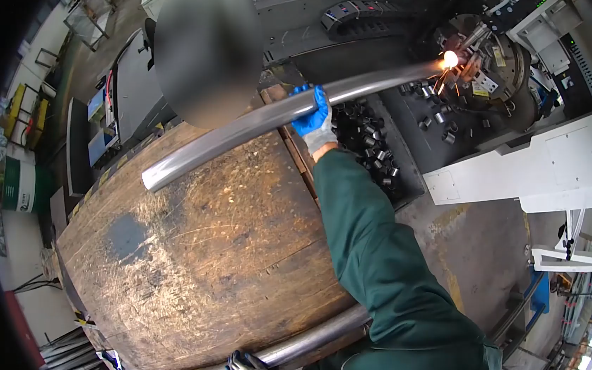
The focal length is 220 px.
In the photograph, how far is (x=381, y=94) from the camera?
111.6cm

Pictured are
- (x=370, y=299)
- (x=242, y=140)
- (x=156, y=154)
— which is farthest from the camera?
(x=156, y=154)

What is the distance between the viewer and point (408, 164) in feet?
3.73

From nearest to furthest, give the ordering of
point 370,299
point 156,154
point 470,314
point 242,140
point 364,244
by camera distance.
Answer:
point 370,299, point 364,244, point 242,140, point 156,154, point 470,314

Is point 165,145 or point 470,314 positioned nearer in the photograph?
point 165,145

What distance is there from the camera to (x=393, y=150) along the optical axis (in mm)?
1218

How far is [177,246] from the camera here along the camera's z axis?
1.756ft

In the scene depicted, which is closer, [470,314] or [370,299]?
[370,299]

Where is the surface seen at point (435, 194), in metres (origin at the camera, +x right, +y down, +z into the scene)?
(0.789, 0.052, 1.052)

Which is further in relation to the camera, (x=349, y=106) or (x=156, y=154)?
(x=349, y=106)

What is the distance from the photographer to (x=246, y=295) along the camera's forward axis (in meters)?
0.55

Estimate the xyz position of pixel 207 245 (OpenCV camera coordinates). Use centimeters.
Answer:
(-24.4, 16.2, 54.2)

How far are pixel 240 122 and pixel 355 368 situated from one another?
480 mm

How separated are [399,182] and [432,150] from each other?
1.164ft

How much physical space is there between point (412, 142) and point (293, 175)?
818 millimetres

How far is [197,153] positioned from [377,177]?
108.7 centimetres

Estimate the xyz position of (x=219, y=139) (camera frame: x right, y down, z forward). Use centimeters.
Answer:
(-16.1, -9.5, 42.8)

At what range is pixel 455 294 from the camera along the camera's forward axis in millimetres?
1200

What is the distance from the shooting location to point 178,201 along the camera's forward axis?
538 mm

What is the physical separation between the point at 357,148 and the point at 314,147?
0.86 metres

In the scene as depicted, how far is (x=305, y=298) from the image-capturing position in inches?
21.80

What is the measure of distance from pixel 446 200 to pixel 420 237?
15.40 inches

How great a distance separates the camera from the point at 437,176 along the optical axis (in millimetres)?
985
